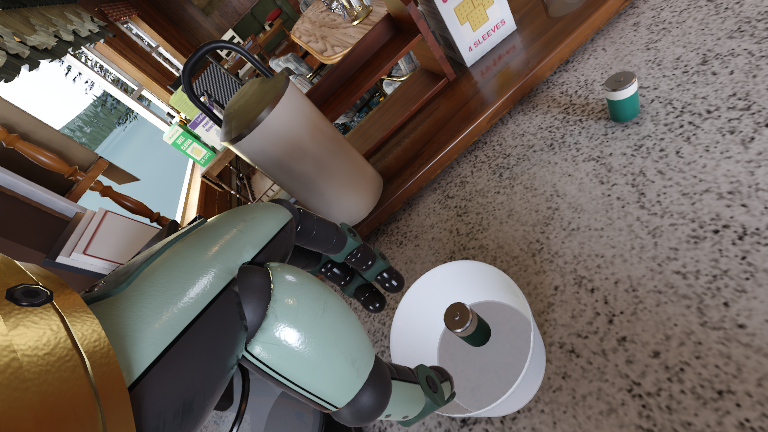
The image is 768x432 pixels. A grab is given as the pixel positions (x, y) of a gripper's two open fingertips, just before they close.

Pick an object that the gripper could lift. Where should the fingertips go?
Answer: [[597, 105], [649, 91]]

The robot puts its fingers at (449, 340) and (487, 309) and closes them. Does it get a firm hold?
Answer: Yes

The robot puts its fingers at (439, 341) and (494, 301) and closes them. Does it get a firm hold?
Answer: Yes

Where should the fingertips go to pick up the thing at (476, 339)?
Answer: [[453, 345], [482, 306]]

